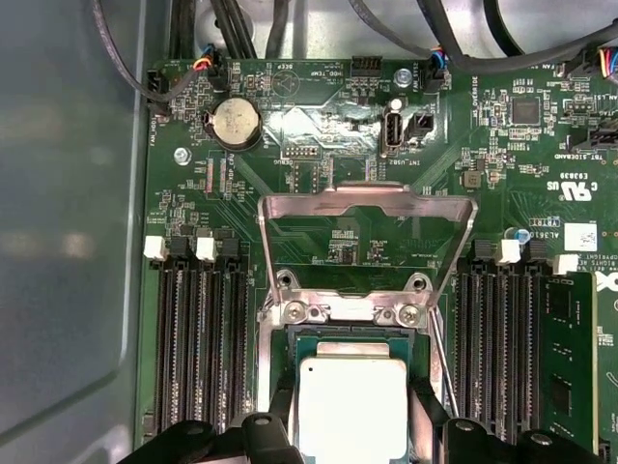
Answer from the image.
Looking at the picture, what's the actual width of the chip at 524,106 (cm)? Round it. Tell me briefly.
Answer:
To grasp the chip at 524,106, the gripper must open about 1cm.
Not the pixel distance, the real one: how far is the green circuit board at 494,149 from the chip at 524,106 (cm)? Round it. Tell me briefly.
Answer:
Going straight from the green circuit board at 494,149 to the chip at 524,106 covers 2cm.
